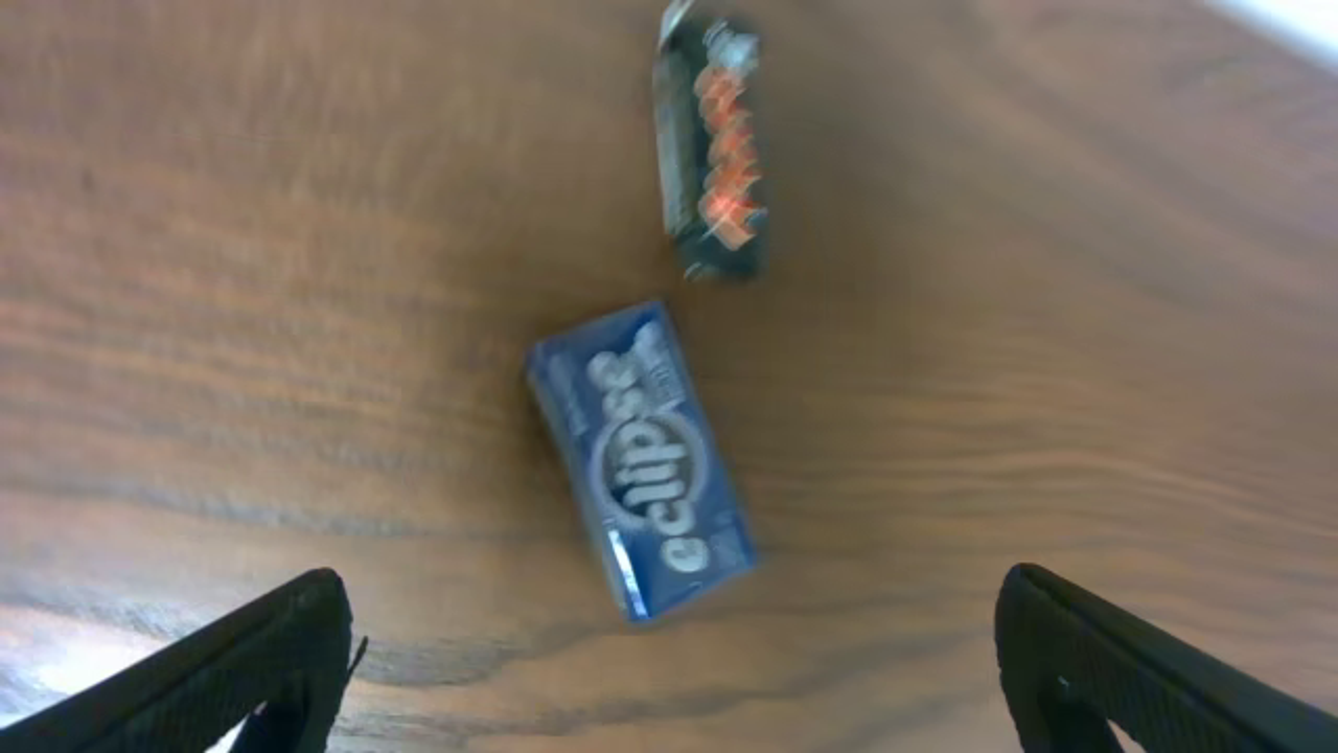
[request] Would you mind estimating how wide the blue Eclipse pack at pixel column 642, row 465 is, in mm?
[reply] 40 millimetres
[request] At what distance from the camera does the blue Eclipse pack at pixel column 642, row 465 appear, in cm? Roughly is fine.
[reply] 18 centimetres
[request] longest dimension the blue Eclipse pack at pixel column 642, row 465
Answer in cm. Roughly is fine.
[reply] 8 centimetres
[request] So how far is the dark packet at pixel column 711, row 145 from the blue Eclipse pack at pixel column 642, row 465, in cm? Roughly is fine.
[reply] 10 centimetres
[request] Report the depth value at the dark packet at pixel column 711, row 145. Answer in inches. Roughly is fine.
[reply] 8 inches
